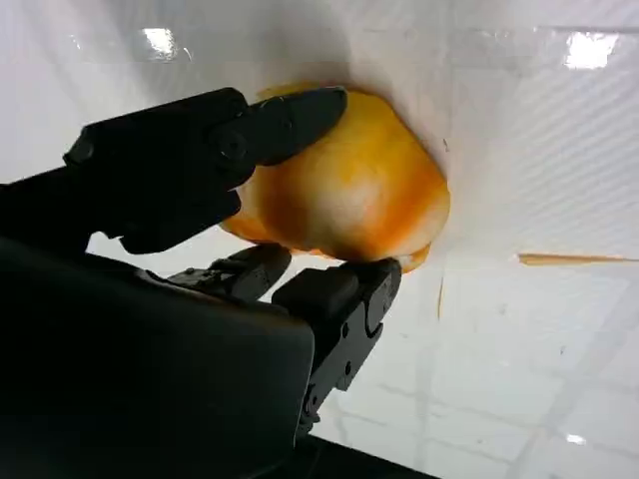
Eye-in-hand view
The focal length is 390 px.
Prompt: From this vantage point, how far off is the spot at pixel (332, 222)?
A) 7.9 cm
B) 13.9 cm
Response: B

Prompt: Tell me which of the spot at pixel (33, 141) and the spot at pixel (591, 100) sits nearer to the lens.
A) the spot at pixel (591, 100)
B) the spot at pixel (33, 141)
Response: A

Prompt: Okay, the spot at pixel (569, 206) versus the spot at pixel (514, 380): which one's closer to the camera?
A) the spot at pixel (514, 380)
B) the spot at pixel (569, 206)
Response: B

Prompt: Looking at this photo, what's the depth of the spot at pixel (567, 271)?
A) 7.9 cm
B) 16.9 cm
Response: B

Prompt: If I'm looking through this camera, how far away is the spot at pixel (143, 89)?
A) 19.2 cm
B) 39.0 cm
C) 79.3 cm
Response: A

